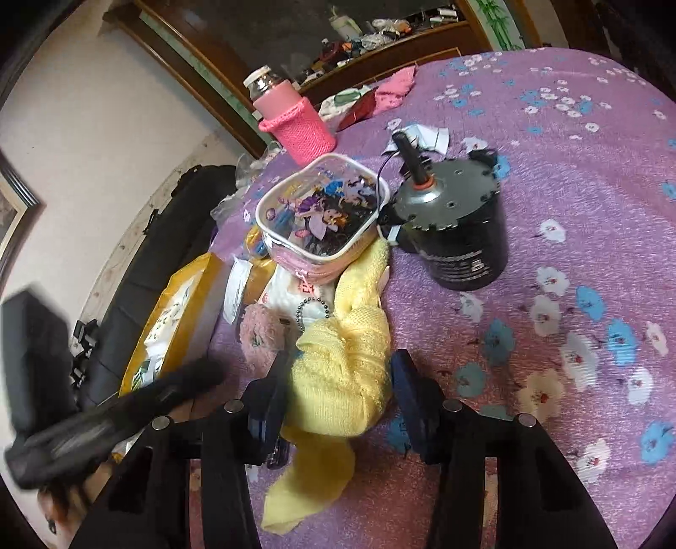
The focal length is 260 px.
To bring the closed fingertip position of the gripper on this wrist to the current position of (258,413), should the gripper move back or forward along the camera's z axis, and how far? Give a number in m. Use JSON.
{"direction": "back", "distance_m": 0.052}

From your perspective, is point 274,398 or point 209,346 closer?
point 274,398

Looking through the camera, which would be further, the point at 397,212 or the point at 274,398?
the point at 397,212

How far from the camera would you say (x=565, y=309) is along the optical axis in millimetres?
105

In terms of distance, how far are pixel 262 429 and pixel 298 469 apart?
0.05 metres

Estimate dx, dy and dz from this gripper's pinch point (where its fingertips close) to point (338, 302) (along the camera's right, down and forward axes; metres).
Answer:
(-0.003, -0.029, 0.035)

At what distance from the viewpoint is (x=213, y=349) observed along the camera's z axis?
10.73 inches

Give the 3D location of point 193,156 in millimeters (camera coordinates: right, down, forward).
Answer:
(-1011, -915, 1401)

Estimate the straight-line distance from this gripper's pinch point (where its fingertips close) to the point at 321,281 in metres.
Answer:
0.07

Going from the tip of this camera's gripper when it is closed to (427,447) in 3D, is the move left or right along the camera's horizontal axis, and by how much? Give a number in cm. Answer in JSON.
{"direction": "right", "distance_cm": 2.5}

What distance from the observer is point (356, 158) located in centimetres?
33.2

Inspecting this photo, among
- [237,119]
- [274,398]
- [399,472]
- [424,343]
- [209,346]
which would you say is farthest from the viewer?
[237,119]

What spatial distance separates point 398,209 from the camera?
139mm

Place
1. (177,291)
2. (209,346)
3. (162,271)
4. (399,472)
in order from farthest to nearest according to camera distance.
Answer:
(162,271) > (177,291) > (209,346) > (399,472)

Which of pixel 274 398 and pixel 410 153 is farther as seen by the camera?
pixel 410 153

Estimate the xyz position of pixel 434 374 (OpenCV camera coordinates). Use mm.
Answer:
(51, 47, 135)

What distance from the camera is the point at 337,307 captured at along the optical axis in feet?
0.53

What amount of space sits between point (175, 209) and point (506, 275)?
1.55 m

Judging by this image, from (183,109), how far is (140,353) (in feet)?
6.06

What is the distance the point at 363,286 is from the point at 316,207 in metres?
0.07

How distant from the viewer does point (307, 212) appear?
0.589ft

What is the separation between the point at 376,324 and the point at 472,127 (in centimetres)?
27.1

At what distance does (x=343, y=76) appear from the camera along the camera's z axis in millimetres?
973

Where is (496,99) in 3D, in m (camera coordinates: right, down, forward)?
(0.220, -0.273, 0.250)

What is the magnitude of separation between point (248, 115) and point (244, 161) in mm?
424

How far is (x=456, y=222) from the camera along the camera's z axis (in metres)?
0.11

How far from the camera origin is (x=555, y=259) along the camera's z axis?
0.12 meters
